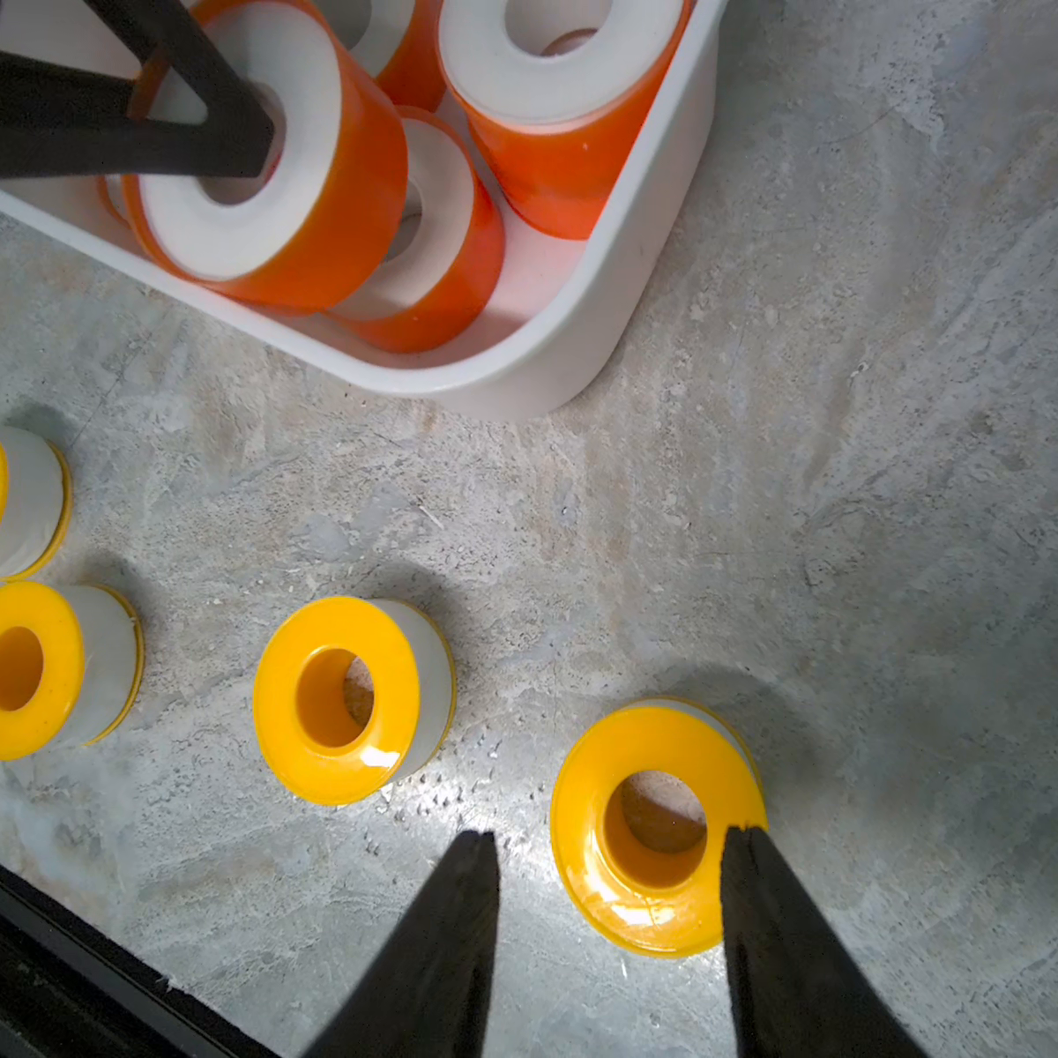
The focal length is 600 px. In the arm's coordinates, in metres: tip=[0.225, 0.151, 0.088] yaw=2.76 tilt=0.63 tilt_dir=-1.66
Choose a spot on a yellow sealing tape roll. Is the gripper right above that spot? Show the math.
Yellow sealing tape roll: at (647, 894)
Going straight down, the gripper lands at: (648, 763)
Gap right in the picture ≈ -0.001 m
Gap up in the picture ≈ -0.030 m
Picture right, in the arm's axes = (cos(yaw), sin(yaw)) = (cos(2.76), sin(2.76)) = (-0.928, 0.372)
Picture up, in the arm's axes = (-sin(yaw), cos(yaw)) = (-0.372, -0.928)
Move = gap right · picture right + gap up · picture up = -0.001 · (-0.928, 0.372) + (-0.030) · (-0.372, -0.928) = (0.012, 0.027) m
New position = tip + move = (0.225, 0.151) + (0.012, 0.027) = (0.237, 0.178) m
Distance to move = √(0.012² + 0.027²) = 0.030 m
Lined up (within 0.02 m)? 0.030 ≥ 0.02, so no
